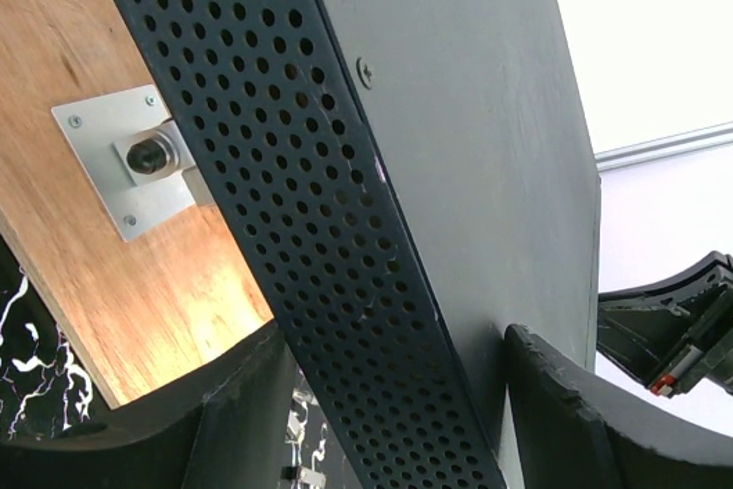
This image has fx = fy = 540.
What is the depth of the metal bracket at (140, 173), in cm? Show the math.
Physical size: about 10.1 cm
Opposite edges: (102, 95), (164, 221)
Size in pixels = sqrt((164 - 102)^2 + (221 - 95)^2) = 140 px
Depth = focal length * physical size / size in pixels = 540 * 10.1 / 140 = 39.0 cm
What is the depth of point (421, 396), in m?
0.126
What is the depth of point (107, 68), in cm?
40.3
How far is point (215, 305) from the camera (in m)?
0.464
